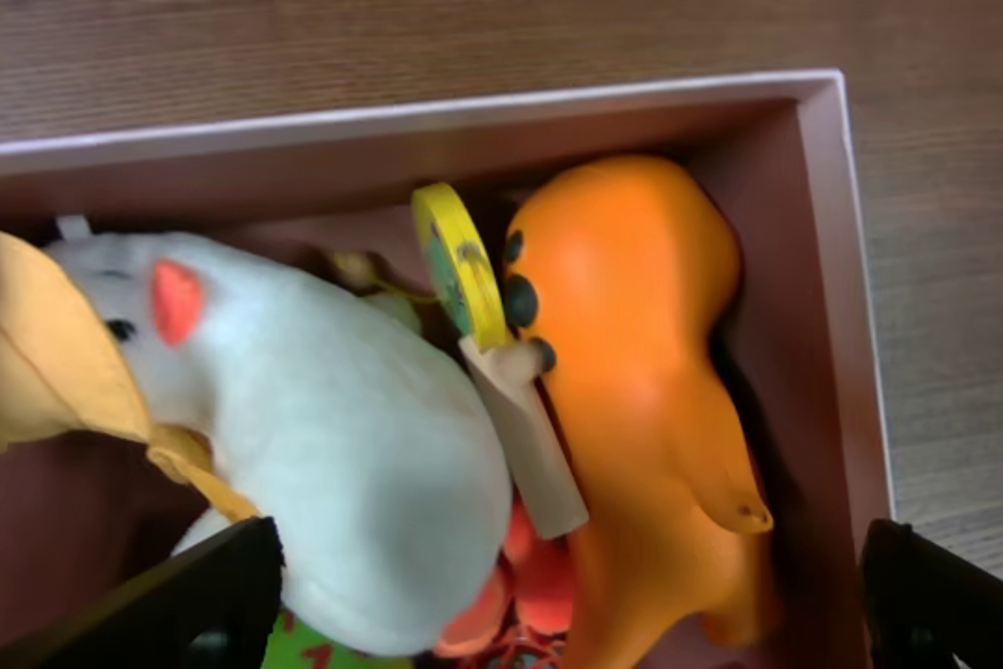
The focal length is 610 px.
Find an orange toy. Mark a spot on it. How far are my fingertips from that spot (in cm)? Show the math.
Where the fingertips would meet: pixel (568, 550), depth ≈ 9.5 cm
Orange toy: pixel (623, 261), depth ≈ 15.0 cm
Forward = object depth − fingertip depth = 15.0 − 9.5 = 5.5 cm
Right of the fingertips ≈ 1.3 cm
Down from the fingertips ≈ -5.2 cm
Distance = √(forward² + right² + down²) = √(5.5² + 1.3² + (-5.2)²) = 7.7 cm
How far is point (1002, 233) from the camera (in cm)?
24.9
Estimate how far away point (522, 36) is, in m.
0.203
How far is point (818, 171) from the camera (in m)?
0.131
